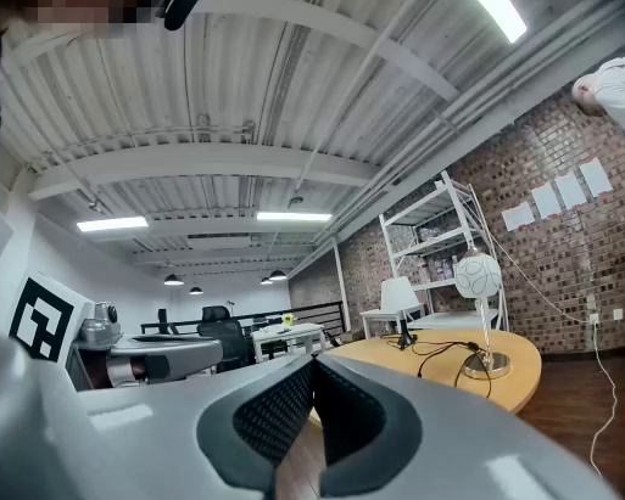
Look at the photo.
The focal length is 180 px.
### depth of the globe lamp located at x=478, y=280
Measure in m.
About 0.336m.

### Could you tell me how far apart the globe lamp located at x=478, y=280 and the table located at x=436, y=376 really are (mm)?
About 326mm.

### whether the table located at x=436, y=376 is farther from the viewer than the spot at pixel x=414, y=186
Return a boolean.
False

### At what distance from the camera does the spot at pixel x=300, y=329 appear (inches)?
About 76.0in.

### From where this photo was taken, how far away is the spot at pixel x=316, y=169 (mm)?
About 2068mm.

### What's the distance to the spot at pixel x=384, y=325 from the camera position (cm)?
About 269.2cm.

